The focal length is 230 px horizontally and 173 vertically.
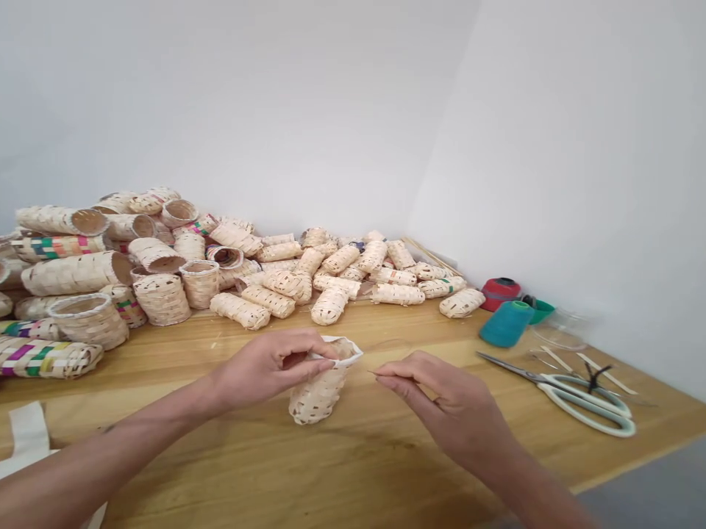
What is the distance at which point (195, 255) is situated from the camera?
17.45 inches

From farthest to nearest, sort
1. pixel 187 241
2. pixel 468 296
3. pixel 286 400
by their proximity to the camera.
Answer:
pixel 468 296 → pixel 187 241 → pixel 286 400

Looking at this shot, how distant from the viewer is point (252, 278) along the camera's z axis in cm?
48.6

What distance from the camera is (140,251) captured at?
1.192 ft

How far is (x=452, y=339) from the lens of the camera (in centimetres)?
44.8

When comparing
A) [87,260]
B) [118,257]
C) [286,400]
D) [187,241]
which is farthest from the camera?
[187,241]

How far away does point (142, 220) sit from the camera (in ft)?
1.426

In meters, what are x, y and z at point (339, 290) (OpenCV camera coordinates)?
(-0.031, 0.072, 0.489)

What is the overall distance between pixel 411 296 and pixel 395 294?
1.34 inches

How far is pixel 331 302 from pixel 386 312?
14.1cm

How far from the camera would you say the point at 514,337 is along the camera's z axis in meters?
0.435

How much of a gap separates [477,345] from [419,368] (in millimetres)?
300

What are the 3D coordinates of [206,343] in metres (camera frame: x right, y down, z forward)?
(-0.236, 0.171, 0.347)

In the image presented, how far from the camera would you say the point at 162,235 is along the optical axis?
1.553 feet

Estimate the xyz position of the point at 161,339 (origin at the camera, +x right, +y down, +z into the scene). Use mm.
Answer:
(-310, 162, 338)

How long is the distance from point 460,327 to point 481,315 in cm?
9.0

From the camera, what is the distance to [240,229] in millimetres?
514

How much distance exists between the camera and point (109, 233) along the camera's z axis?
38.5 centimetres

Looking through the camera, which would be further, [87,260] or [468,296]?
[468,296]

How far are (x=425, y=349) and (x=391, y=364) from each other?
0.749ft

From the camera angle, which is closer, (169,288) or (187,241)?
(169,288)

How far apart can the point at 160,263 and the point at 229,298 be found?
17.2 cm

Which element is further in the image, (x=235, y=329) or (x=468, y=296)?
(x=468, y=296)
